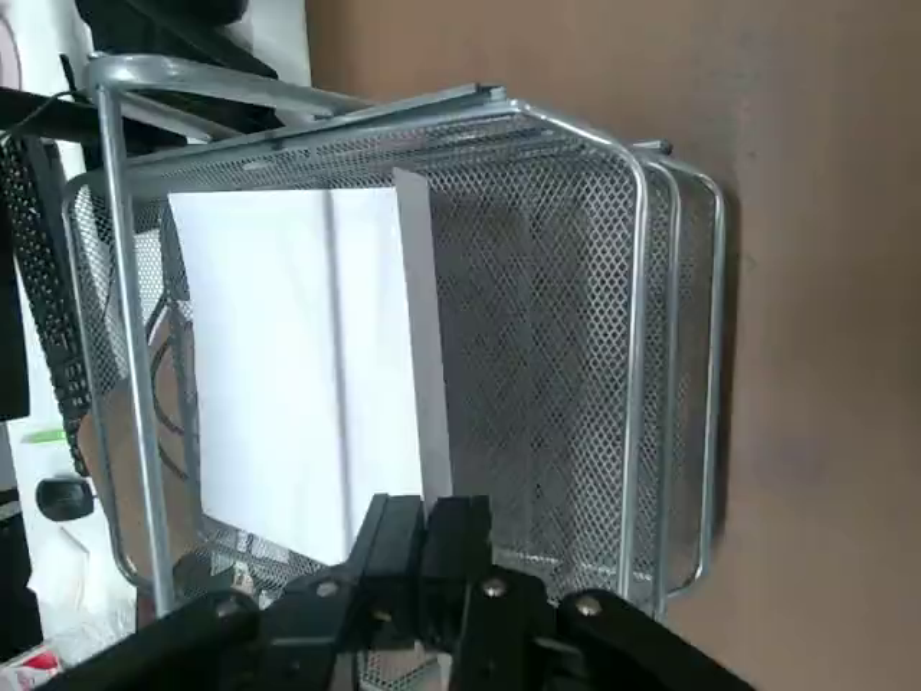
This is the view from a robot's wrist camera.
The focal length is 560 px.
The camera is 14.9 inches above the table.
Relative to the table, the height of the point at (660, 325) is 4.3 inches.
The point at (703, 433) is 1.6 inches above the table.
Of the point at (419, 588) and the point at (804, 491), the point at (804, 491) is lower.
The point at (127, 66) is 10.2 inches above the table.
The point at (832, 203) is 0.0 inches above the table.
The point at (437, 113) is 7.4 inches above the table.
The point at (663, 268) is 4.1 inches above the table.
